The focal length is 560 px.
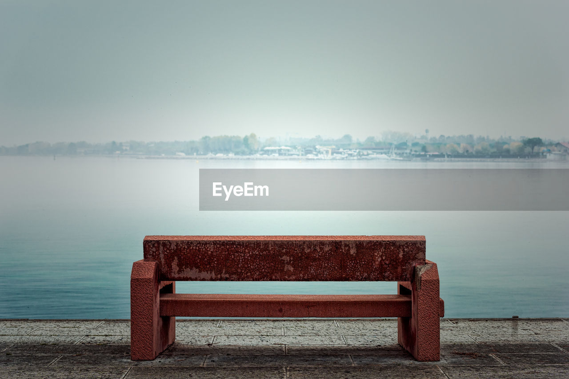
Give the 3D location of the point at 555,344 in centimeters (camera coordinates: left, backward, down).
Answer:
(-222, -456, 127)

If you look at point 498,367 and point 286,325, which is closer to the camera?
point 498,367

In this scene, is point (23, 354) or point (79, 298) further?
point (79, 298)

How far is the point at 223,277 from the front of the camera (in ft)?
13.4

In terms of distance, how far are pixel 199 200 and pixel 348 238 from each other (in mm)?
23035

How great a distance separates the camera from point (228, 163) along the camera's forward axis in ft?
158

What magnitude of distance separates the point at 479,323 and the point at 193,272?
9.56ft

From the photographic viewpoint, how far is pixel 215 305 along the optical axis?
4.12 meters

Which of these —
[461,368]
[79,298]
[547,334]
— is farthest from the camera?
[79,298]

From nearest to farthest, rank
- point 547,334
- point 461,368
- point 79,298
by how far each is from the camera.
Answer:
point 461,368
point 547,334
point 79,298

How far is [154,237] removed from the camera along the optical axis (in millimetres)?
4215

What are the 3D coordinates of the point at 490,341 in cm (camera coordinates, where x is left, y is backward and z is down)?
(-174, -468, 128)

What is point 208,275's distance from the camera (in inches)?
161

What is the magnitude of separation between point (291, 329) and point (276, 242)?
1.41 m

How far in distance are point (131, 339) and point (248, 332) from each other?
1247 millimetres

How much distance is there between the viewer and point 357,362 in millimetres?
4023

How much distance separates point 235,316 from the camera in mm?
4168

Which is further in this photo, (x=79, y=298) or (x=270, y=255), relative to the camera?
(x=79, y=298)

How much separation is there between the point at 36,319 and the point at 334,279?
308cm

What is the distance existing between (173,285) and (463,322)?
280 centimetres

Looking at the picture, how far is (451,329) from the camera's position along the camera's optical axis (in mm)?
5113

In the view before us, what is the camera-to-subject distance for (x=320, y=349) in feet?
14.5

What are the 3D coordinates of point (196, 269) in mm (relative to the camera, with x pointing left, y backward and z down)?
(647, -4098, 588)
